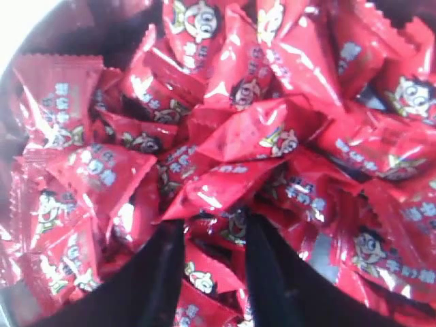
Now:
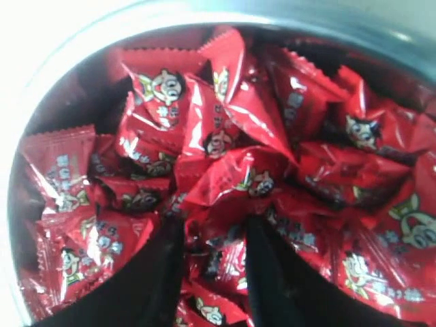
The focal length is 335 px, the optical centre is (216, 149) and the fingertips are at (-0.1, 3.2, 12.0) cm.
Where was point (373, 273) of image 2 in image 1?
[389, 251]
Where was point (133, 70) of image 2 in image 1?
out of view
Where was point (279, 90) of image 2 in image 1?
[336, 37]
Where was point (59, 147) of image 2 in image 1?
[60, 73]
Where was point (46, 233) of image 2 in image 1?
[25, 171]
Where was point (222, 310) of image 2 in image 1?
[214, 277]
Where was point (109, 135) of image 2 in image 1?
[118, 70]
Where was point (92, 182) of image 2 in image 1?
[91, 119]
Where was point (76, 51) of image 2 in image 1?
out of view
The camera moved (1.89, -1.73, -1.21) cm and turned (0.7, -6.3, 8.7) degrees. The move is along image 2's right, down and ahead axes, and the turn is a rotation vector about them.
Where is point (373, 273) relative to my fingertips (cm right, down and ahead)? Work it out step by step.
Match in image 1: (389, 251)
Lens distortion: small
Without the rotation = (389, 251) rotated by (-0.7, 6.3, -8.7) degrees = (455, 230)
Shift in x = 455 - 373 = 82 px
Pixels from centre = 455 - 216 = 239 px
Depth = (focal length * move right - pixels from centre * move ahead) / shift = (335 * 1.89 - 239 * (-1.21)) / 82 = (633.15 - (-289.19)) / 82 = 922.34 / 82 = 11.2 cm
Right of the camera = (x - centre x) * depth / focal length = (373 - 216) * 11.2 / 335 = 5.2 cm
Down from the camera = (y - centre y) * depth / focal length = (273 - 149) * 11.2 / 335 = 4.1 cm
Offset = (right, down, depth) - fingertips = (5.2, 4.1, 11.2) - (-0.1, 3.2, 12.0) = (5.3, 0.9, -0.8) cm
Between the fingers? no
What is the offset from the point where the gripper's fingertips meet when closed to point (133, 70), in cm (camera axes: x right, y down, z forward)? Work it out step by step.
Match in image 1: out of view, so can't triangulate
Depth ~ 11.7 cm
Right of the camera = (x - centre x) * depth / focal length = (133 - 216) * 11.7 / 335 = -2.9 cm
Down from the camera = (y - centre y) * depth / focal length = (70 - 149) * 11.7 / 335 = -2.8 cm
Offset = (right, down, depth) - fingertips = (-2.9, -2.8, 11.7) - (-0.1, 3.2, 12.0) = (-2.8, -6.0, -0.3) cm
Between the fingers? no
